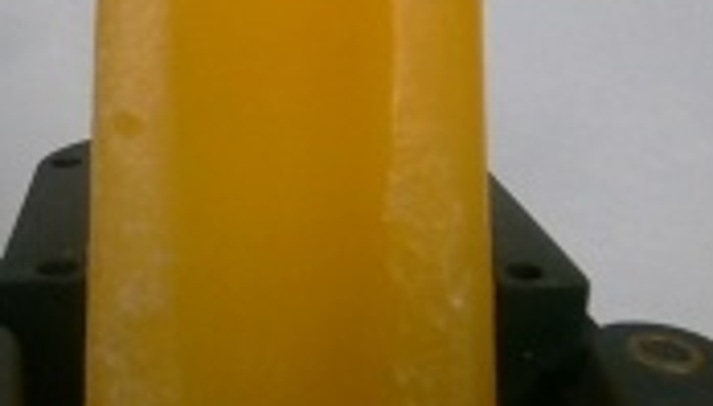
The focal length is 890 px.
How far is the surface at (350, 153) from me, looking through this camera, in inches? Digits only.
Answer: 2.9
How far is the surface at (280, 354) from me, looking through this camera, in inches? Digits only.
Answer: 2.8
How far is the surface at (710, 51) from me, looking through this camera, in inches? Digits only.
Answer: 10.5
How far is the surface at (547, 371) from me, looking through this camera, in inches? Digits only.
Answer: 3.4
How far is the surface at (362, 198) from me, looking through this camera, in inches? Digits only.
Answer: 2.9
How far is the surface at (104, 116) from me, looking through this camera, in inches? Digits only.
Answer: 2.9
